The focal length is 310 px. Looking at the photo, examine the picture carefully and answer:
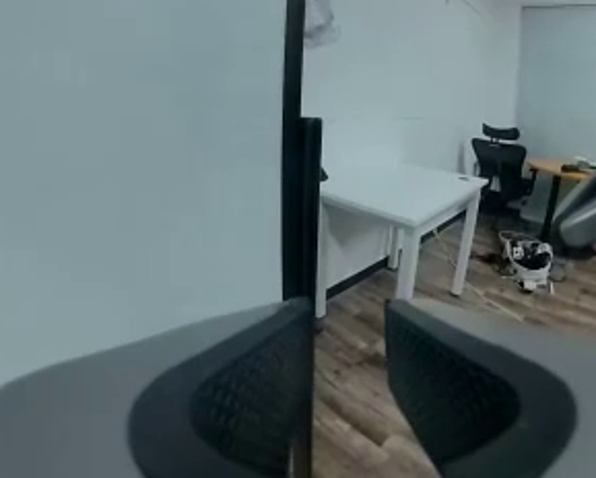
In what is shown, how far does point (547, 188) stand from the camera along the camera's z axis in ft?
8.615

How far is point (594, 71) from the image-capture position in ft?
6.537

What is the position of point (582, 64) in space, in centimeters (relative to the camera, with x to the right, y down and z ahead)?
(292.2, -160.2, 205.7)

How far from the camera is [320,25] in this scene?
288 millimetres

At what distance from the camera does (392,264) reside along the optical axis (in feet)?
7.440

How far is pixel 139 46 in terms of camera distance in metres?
0.167

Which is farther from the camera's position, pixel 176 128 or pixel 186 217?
pixel 186 217

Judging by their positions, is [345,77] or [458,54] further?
[458,54]

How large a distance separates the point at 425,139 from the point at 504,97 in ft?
5.451

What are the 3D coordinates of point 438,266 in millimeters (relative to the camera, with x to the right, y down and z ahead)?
(1043, 245, 2258)

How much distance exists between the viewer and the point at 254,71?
0.226 meters

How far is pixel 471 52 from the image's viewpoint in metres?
2.212

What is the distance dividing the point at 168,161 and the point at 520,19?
156.44 inches

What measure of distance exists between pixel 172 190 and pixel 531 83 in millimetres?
3812

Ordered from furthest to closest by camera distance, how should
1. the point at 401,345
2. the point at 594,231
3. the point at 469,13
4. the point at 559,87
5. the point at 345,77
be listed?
the point at 559,87 → the point at 469,13 → the point at 345,77 → the point at 594,231 → the point at 401,345

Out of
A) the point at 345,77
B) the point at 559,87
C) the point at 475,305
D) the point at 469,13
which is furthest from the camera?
the point at 559,87

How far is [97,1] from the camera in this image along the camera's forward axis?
5.45 inches

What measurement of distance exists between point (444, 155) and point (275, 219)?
252.9 cm

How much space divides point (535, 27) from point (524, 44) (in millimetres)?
222

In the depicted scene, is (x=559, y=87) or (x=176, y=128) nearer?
(x=176, y=128)

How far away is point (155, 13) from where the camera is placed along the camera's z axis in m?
0.162

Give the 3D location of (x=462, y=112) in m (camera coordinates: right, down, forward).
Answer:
(1.486, -1.085, 2.382)

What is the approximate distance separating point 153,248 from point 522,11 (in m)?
4.030
